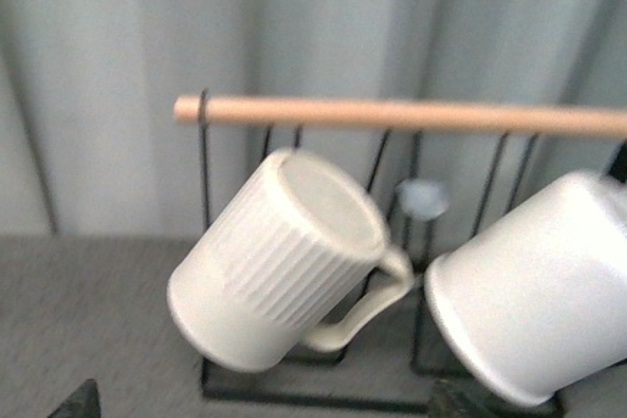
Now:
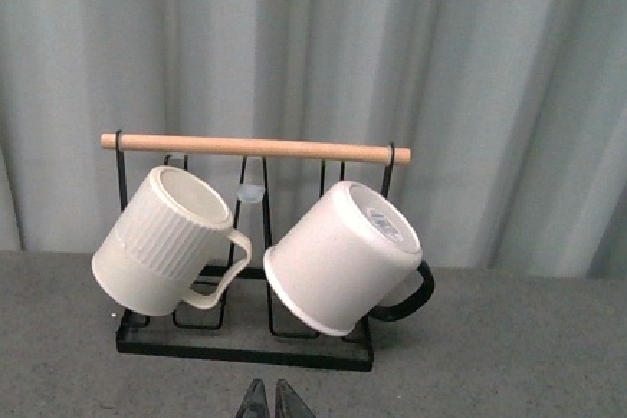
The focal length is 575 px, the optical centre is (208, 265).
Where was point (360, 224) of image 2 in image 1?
[619, 256]
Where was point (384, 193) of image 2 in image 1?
[612, 178]
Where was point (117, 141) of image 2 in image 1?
[201, 109]
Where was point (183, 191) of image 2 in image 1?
[312, 198]
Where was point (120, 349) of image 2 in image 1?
[205, 395]
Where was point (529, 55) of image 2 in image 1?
out of view
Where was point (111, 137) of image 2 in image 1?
[192, 103]
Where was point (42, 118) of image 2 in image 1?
[71, 61]
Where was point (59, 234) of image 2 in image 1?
[101, 212]
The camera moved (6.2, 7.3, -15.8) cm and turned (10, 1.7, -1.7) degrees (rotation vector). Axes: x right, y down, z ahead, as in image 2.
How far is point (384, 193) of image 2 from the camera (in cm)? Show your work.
Match in image 1: (612, 178)
Lens distortion: small
Without the rotation = (612, 178) rotated by (-10, -1.7, 1.7) degrees = (584, 291)
Parallax in x = 584 - 384 = 200 px
Pixels from centre = 584 - 208 = 376 px
Depth = (focal length * move right - pixels from centre * move ahead) / parallax = (575 * 6.2 - 376 * (-15.8)) / 200 = (3565 - (-5940.8)) / 200 = 9505.8 / 200 = 47.5 cm
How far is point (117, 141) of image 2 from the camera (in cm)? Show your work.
Match in image 1: (201, 109)
Lens distortion: small
Without the rotation = (201, 109) rotated by (-10, -1.7, 1.7) degrees = (187, 212)
Parallax in y = 212 - 141 = 71 px
Pixels from centre = 212 - 265 = -53 px
Depth = (focal length * move down - pixels from centre * move ahead) / parallax = (575 * 7.3 - (-53) * (-15.8)) / 71 = (4197.5 - 837.4) / 71 = 3360.1 / 71 = 47.3 cm
